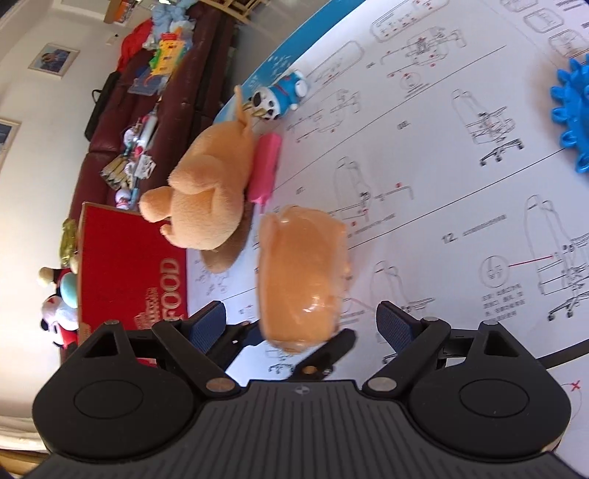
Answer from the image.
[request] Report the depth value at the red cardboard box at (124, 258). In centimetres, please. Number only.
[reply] 39.6
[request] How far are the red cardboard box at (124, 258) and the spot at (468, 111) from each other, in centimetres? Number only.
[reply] 50.5
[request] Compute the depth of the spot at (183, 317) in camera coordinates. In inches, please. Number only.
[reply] 17.6
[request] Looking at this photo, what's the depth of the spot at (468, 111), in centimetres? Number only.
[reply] 17.5
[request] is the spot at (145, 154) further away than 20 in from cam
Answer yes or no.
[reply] Yes
